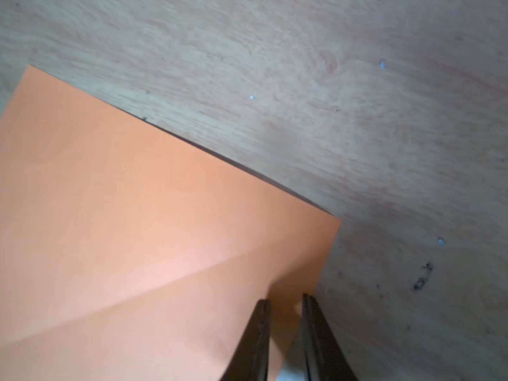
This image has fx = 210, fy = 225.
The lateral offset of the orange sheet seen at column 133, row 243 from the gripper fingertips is 7.2 cm left.
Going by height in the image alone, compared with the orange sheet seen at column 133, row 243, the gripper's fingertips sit lower.
